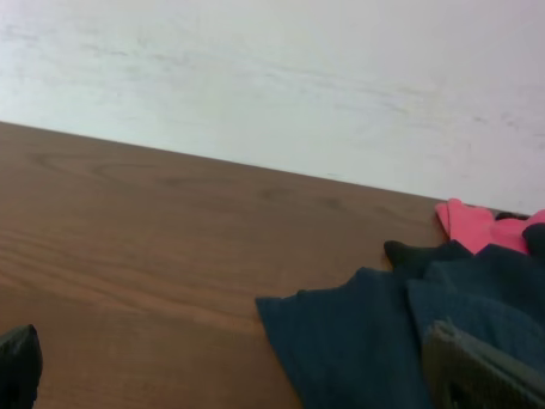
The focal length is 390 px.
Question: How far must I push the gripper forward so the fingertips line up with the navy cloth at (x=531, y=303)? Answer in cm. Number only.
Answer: 21.6

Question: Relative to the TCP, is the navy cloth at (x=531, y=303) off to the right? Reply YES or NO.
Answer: YES

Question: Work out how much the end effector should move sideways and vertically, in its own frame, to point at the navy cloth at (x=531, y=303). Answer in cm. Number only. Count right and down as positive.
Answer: 27.6, 14.9

